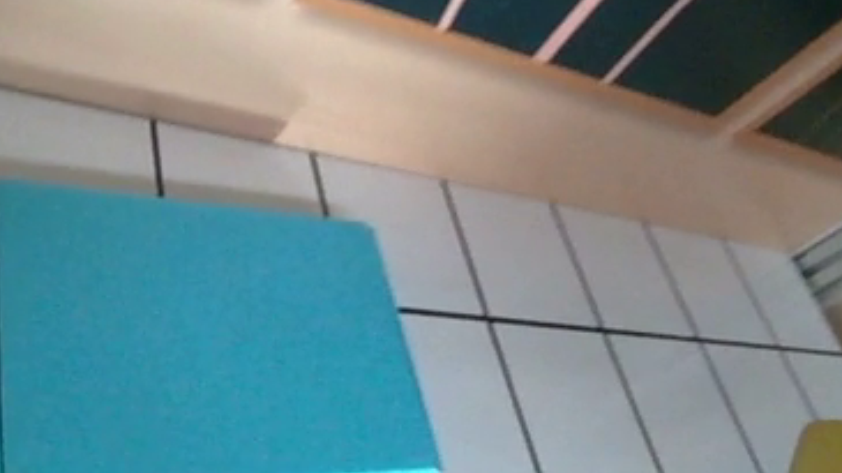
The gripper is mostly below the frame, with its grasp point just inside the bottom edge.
Relative to my fingertips, how far to the side is the teal box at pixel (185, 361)? Tell me briefly.
Answer: 5.8 centimetres to the left.
Along the approach direction, how far is the teal box past the fingertips? Tell me briefly.
Answer: That'd be 21.8 centimetres.
